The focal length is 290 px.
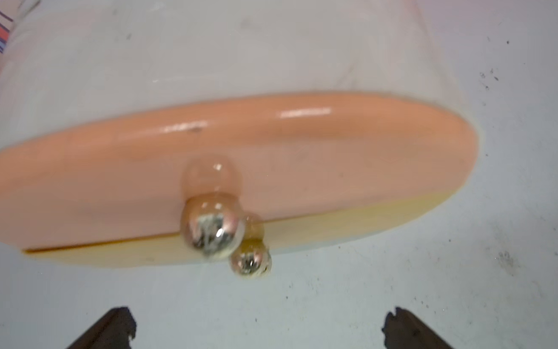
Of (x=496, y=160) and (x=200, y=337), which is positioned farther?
(x=496, y=160)

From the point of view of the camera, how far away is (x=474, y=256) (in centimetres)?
29.7

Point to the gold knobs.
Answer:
[211, 233]

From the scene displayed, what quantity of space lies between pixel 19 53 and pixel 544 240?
41.3cm

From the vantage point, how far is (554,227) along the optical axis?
303 millimetres

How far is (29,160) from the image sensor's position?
0.068m

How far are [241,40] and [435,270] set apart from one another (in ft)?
0.980

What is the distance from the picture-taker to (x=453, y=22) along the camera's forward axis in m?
0.383

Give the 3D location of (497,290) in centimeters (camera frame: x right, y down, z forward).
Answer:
(20.2, 10.0, 28.8)

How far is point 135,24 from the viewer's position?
0.245 ft

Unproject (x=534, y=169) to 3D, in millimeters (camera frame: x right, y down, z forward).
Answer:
(266, -6, 322)

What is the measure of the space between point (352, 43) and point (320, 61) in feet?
0.039

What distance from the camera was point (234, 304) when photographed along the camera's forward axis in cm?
28.8

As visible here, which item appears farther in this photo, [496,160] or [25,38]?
[496,160]

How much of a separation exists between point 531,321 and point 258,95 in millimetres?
343

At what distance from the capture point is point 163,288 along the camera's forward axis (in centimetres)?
29.4

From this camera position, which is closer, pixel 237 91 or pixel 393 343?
pixel 237 91

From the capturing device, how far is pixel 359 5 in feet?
0.275
